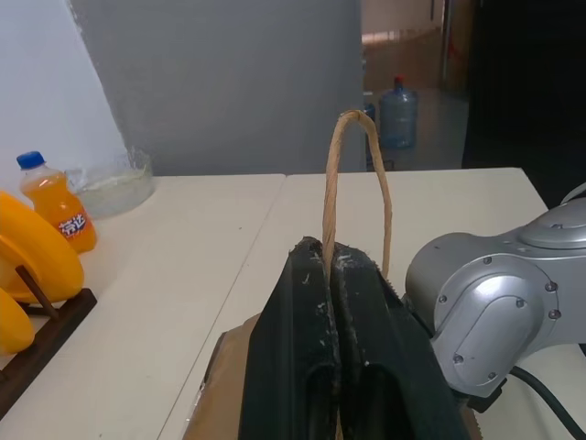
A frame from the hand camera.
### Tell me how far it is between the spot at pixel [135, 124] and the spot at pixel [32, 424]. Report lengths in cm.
Around 59.5 centimeters.

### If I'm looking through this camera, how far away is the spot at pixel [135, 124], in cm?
It's about 75.5 centimeters away.

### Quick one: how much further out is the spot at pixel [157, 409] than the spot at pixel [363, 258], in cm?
22.7 centimeters behind.

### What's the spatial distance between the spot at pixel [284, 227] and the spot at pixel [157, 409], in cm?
Somewhere around 28.0 centimeters.

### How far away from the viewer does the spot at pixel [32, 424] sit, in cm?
It's 31.0 centimeters away.

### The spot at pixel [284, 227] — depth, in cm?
The camera is 51.6 centimeters from the spot at pixel [284, 227].

